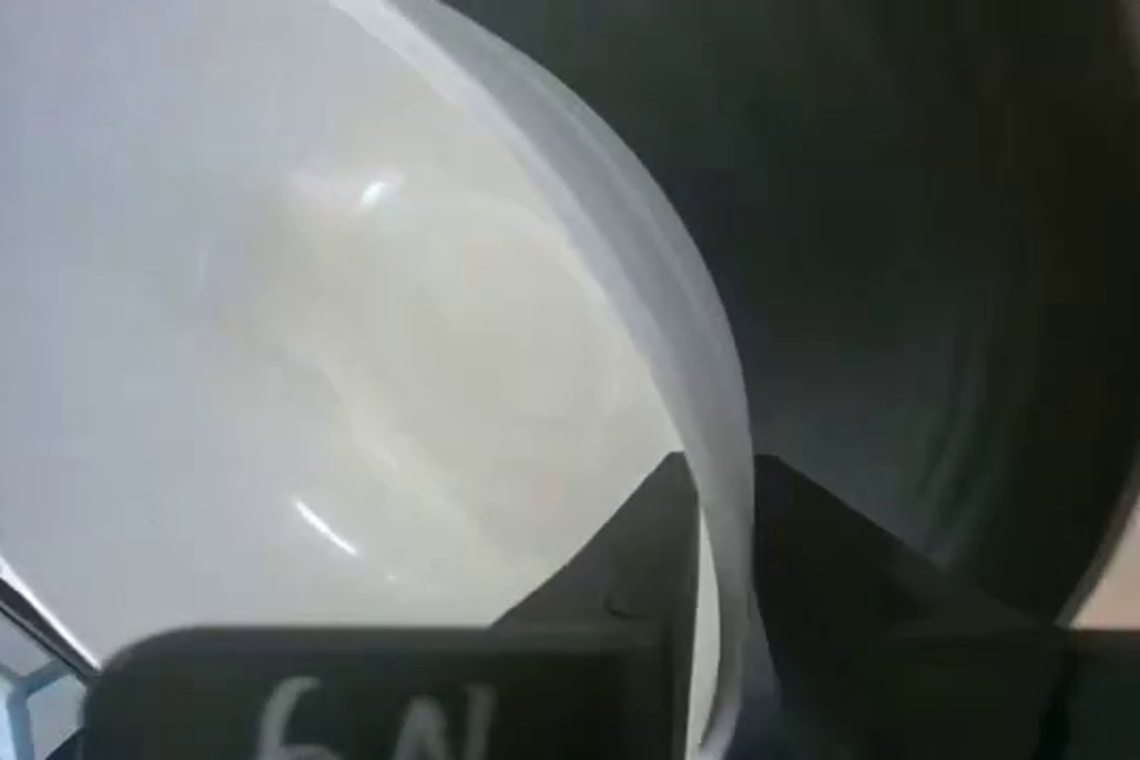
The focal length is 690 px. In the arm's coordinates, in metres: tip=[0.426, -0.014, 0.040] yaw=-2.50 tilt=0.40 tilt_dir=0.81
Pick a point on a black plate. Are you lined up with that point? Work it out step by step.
Black plate: pixel (904, 150)
Spot straight below the gripper: (788, 395)
Error right in the picture ~ 0.017 m
Error up in the picture ~ 0.050 m
Picture right, in the arm's axes = (cos(yaw), sin(yaw)) = (cos(-2.50), sin(-2.50)) = (-0.801, -0.598)
Picture up, in the arm's axes = (-sin(yaw), cos(yaw)) = (0.598, -0.801)
Move = error right * picture right + error up * picture up = 0.017 * (-0.801, -0.598) + 0.050 * (0.598, -0.801) = (0.016, -0.050) m
New position = tip + move = (0.426, -0.014) + (0.016, -0.050) = (0.442, -0.064) m
Length of the move = sqrt(0.016**2 + (-0.050)**2) = 0.052 m
Lined up (within 0.02 m)? 0.052 >= 0.02, so no
